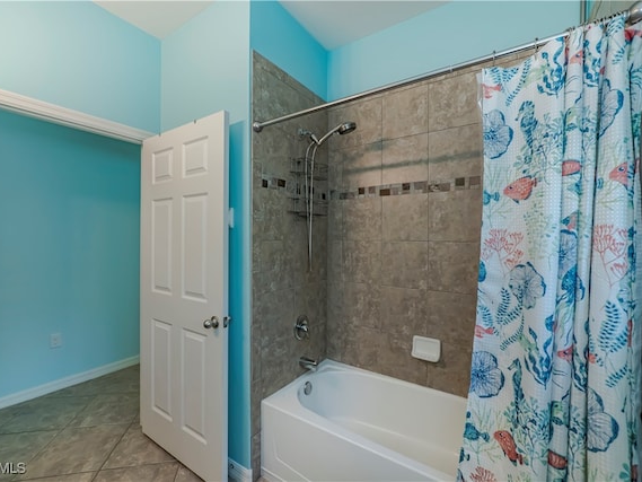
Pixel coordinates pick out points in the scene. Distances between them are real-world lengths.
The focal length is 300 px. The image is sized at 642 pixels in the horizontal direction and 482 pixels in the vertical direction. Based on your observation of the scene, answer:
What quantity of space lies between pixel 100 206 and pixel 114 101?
55.1 inches

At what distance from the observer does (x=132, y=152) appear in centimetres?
298

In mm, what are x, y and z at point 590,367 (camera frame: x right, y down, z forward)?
(703, 331, 808)

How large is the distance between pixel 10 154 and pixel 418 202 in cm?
308

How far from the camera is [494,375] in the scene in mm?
994

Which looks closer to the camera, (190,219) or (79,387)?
(190,219)

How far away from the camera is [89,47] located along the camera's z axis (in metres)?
1.73

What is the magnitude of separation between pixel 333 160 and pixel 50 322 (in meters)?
2.78

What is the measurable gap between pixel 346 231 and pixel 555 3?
5.34 ft

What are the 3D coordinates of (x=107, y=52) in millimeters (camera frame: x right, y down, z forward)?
(-1337, -1178, 1807)

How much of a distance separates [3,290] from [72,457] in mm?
1443

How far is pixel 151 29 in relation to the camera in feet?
6.44

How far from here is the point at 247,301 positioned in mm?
1595

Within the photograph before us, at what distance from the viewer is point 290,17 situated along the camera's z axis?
1868 mm

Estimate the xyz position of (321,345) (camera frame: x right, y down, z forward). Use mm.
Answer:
(-4, 767, 2175)

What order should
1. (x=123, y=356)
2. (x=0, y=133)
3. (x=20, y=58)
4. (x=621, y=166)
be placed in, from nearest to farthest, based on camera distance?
(x=621, y=166) → (x=20, y=58) → (x=0, y=133) → (x=123, y=356)

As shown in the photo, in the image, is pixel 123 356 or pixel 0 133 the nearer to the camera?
pixel 0 133

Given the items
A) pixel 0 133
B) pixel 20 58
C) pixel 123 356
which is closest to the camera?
pixel 20 58

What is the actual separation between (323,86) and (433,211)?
1.22 metres

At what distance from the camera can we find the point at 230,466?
1.68 metres

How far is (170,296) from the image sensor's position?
5.70ft

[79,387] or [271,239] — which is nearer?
[271,239]

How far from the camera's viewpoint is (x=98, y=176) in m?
2.77
